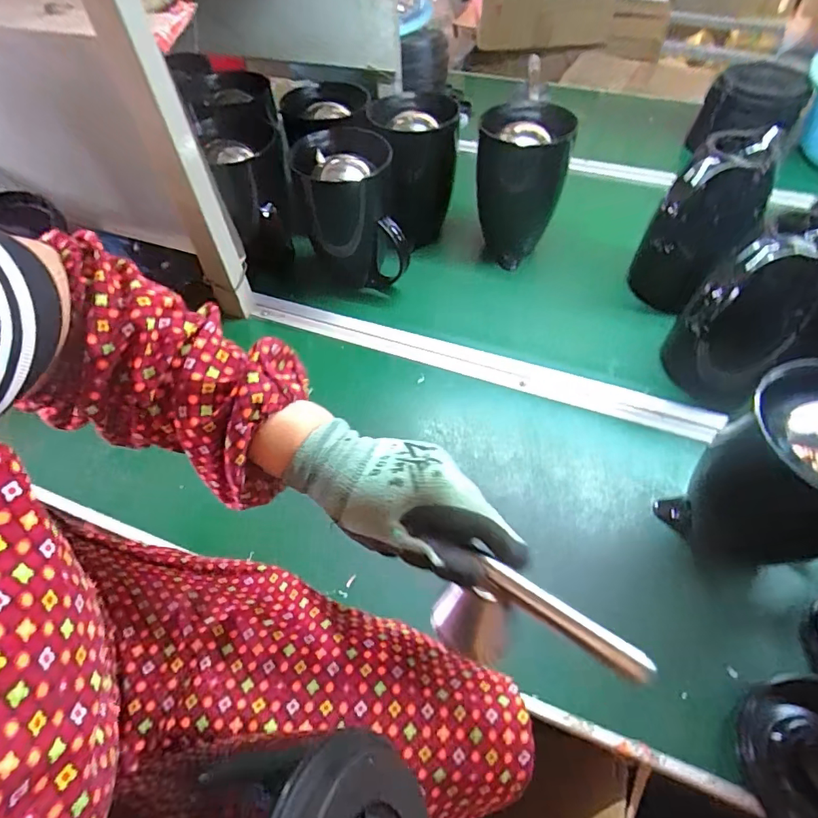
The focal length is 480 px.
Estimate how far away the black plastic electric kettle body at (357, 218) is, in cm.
67.5
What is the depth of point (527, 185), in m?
0.649
